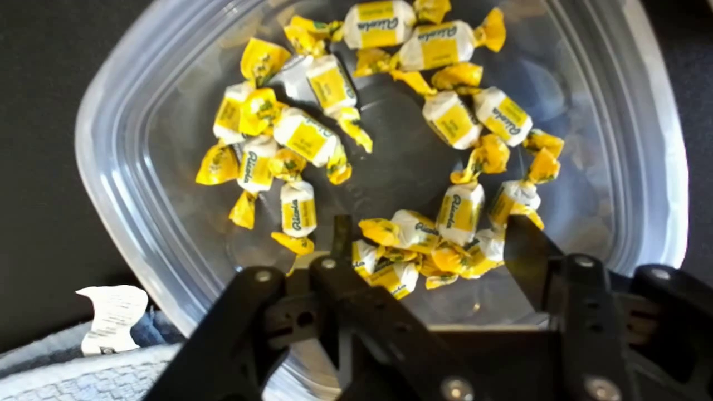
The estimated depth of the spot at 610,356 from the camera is 0.08 metres.
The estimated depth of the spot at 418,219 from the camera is 0.18 metres.
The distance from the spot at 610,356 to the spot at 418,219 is 0.11 metres.
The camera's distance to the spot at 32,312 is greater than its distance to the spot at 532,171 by 0.05 metres.
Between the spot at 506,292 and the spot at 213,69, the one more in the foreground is the spot at 213,69.
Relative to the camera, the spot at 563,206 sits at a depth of 0.18 metres.
